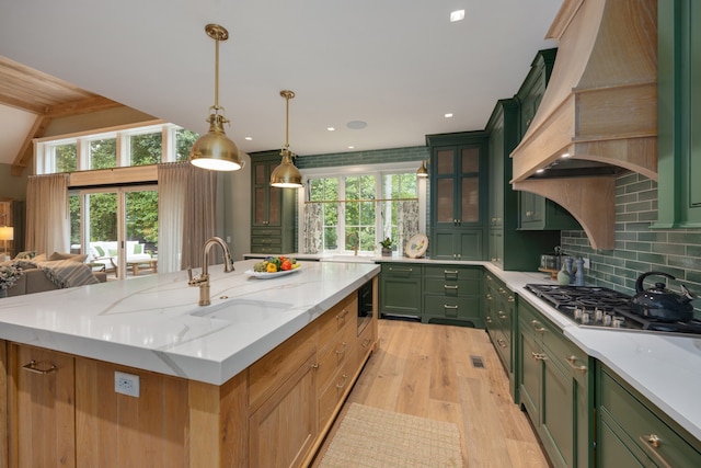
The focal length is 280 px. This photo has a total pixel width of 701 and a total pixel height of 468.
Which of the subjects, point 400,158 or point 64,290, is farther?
point 400,158

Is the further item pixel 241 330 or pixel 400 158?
pixel 400 158

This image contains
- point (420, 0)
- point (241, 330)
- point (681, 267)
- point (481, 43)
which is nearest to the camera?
point (241, 330)

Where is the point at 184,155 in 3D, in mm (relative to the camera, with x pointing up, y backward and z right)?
(1558, -5453, -3278)

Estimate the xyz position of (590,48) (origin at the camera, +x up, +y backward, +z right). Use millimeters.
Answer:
(769, -1147, 999)

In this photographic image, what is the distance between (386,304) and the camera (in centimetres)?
404

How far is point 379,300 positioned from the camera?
13.4ft

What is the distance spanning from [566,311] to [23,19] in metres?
3.71

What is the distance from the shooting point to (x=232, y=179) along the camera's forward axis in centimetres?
526

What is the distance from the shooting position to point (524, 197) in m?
2.68

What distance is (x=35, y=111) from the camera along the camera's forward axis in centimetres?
613

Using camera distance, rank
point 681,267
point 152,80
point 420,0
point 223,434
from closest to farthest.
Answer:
point 223,434, point 681,267, point 420,0, point 152,80

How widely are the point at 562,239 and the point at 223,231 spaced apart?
5.19m

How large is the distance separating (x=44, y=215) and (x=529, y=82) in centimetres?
937

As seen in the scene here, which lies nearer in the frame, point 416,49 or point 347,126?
point 416,49

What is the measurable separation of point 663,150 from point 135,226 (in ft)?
24.1

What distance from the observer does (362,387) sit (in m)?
2.29

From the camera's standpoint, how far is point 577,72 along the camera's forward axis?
1188 mm

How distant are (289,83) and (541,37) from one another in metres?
2.02

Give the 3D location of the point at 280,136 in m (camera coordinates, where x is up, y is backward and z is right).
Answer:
(1.43, -4.05, -1.02)

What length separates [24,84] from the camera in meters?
5.10

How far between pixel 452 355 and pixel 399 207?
7.73 feet

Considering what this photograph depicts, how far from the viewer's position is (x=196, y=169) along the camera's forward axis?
4.91m
